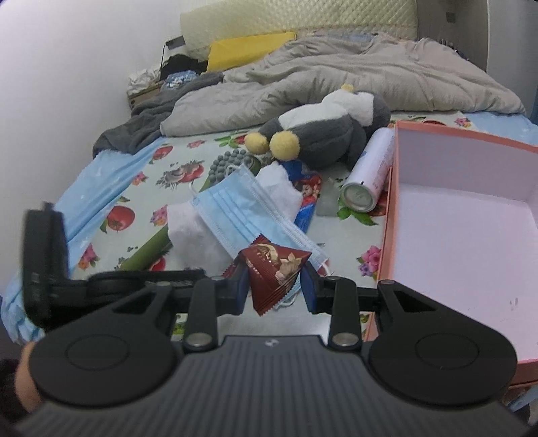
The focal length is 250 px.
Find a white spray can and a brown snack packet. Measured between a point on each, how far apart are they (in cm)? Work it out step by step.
White spray can: pixel (366, 175), depth ~ 35.1 cm
Brown snack packet: pixel (273, 272), depth ~ 13.1 cm
Gap in the image plane ~ 16.1 cm
Depth gap = 35.1 - 13.1 = 22.0 cm
Distance = sqrt(gap in the image plane**2 + depth gap**2) = sqrt(16.1**2 + 22.0**2) = 27.3 cm
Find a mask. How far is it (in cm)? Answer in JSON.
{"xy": [245, 215], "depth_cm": 31.8}
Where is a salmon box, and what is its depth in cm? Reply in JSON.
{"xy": [470, 219], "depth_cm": 30.3}
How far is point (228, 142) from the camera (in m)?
0.605
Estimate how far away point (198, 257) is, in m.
0.307
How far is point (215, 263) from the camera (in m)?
0.294
